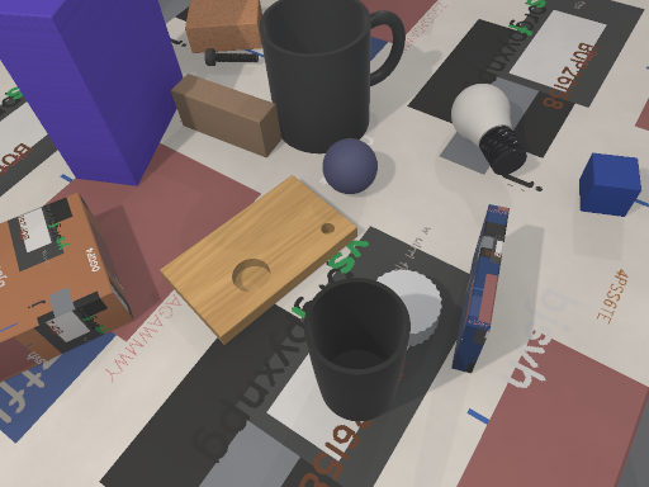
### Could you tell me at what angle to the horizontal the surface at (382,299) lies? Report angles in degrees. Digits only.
89

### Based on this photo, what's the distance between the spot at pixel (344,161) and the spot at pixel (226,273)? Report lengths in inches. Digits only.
4.3

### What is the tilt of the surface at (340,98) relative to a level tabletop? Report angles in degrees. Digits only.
90

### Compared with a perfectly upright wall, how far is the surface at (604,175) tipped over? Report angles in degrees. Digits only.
90

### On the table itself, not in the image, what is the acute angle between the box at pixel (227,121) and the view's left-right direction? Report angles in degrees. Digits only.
29

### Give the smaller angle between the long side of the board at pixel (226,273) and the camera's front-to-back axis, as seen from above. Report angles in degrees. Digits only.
52

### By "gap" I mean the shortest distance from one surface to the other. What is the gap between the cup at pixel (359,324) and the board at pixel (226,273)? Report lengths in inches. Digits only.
2.1

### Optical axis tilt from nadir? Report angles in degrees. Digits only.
35

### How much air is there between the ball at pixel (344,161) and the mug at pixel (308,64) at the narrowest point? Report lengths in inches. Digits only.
0.6

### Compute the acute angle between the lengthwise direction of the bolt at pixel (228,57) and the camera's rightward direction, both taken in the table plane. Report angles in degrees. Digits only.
6

